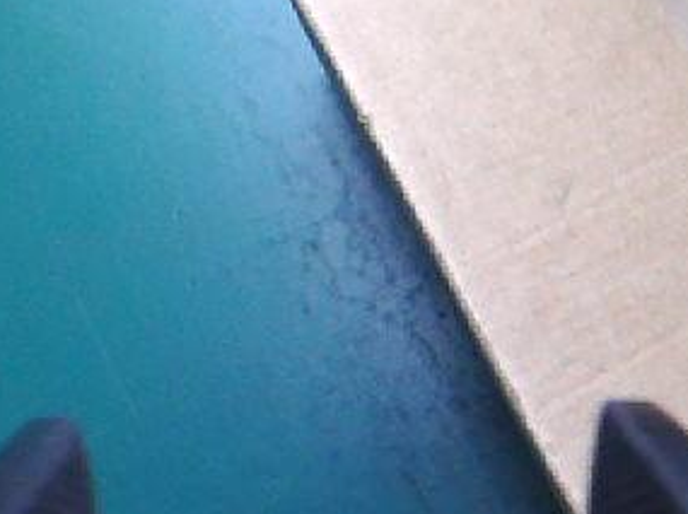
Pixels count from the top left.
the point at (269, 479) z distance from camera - 14.2 inches
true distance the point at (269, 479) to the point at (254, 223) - 3.0 inches
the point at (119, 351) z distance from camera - 14.5 inches
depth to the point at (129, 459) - 14.4 inches
